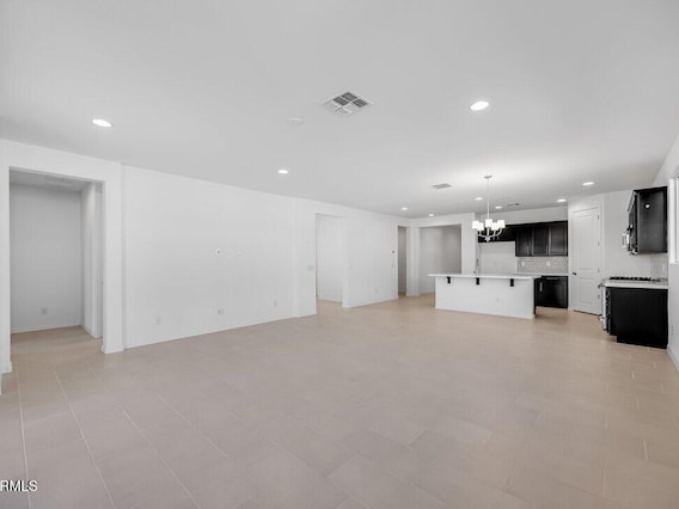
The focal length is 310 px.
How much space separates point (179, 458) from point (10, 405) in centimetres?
214

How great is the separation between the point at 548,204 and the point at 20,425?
10971 mm

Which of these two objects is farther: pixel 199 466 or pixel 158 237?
pixel 158 237

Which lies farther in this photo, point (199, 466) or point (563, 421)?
point (563, 421)

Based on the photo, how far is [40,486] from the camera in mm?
1817

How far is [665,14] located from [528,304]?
616 centimetres

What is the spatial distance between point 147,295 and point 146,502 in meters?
3.92

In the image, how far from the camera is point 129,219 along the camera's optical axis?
4.81 m

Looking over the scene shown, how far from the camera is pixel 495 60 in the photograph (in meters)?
2.25

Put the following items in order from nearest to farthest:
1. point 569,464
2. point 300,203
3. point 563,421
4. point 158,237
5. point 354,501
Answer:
point 354,501 → point 569,464 → point 563,421 → point 158,237 → point 300,203

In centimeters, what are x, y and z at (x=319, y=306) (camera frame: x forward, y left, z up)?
(899, 58, -150)

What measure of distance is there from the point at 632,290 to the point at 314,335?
503cm

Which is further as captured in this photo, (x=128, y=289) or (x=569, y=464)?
(x=128, y=289)

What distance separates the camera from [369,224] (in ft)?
31.3

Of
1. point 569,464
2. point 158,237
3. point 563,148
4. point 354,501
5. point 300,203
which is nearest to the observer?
point 354,501

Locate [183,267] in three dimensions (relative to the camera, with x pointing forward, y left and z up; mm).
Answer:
(5414, 2742, -220)

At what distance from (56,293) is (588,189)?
11256 mm

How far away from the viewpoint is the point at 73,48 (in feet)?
6.76

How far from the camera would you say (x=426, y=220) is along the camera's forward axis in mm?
10962

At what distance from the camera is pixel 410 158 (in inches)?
177

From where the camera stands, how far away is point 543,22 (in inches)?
74.3

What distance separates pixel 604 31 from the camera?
78.0 inches

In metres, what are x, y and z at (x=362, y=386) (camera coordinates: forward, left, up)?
(3.29, -0.24, -1.39)
